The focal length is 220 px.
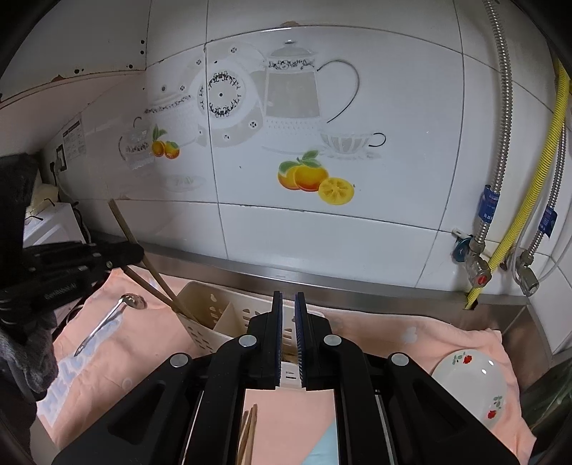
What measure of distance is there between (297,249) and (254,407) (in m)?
0.260

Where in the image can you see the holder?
[215, 315]

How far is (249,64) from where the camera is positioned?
0.204 meters

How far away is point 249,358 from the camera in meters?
0.074

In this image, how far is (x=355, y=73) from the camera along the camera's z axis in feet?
0.603

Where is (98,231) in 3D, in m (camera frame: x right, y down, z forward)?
(-0.573, -0.037, 0.493)

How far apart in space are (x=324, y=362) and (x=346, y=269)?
275 mm

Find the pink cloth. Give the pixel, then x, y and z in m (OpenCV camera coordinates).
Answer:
[143,343], at (-0.283, 0.200, 0.338)

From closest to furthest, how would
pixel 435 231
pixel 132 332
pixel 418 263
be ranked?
pixel 435 231 < pixel 418 263 < pixel 132 332

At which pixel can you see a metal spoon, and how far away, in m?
[107, 320], 0.355 m

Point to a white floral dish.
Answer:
(472, 383)

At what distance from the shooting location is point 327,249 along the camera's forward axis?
1.068 ft

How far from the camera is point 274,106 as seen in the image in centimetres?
23.1

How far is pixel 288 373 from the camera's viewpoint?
0.843 ft

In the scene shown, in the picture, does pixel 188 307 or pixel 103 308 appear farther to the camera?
pixel 103 308

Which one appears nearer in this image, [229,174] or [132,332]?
[229,174]

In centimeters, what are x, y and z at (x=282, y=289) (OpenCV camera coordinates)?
(-0.5, 7.7, 35.8)

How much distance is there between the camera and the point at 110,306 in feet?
1.254

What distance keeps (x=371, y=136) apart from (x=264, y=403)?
39.8cm

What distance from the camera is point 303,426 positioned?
24.0cm

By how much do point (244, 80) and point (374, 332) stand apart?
0.433 m
